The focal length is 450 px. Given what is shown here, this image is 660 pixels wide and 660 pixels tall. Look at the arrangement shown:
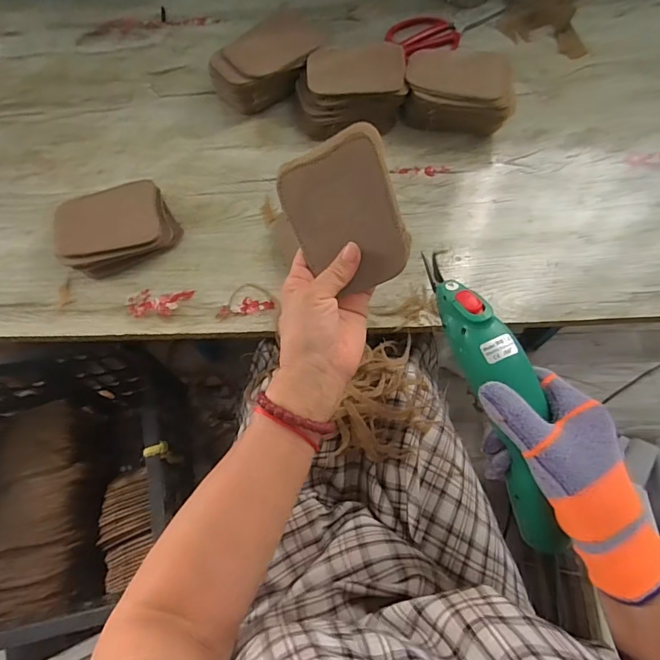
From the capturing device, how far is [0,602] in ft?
2.04

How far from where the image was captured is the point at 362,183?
35.0cm

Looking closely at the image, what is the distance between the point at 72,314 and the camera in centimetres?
49.8

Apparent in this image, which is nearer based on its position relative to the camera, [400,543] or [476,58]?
[400,543]

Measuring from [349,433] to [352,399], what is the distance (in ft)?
0.11

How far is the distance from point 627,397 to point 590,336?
5.79 inches

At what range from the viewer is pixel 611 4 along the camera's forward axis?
70.4 centimetres

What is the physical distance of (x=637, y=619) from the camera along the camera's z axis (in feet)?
0.89

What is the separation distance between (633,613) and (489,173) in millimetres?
474

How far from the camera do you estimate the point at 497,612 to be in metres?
0.27

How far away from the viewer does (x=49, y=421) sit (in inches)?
27.51

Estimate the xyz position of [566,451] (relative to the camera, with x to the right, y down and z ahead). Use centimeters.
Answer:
(15.0, 7.7, 28.5)

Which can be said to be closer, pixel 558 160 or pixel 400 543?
pixel 400 543

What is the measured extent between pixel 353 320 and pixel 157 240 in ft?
0.88

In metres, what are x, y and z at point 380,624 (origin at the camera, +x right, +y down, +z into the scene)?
(0.034, 0.197, 0.301)

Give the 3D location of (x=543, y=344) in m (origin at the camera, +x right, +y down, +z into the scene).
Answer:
(0.479, 0.033, 1.008)

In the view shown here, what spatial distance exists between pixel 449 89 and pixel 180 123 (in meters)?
0.36

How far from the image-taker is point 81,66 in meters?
0.67

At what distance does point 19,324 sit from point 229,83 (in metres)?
0.39

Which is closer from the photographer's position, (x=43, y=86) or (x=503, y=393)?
(x=503, y=393)

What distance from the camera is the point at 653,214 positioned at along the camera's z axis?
21.12 inches

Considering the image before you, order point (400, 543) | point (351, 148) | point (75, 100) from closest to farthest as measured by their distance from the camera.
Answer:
1. point (351, 148)
2. point (400, 543)
3. point (75, 100)

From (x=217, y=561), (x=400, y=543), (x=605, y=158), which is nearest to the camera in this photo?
(x=217, y=561)
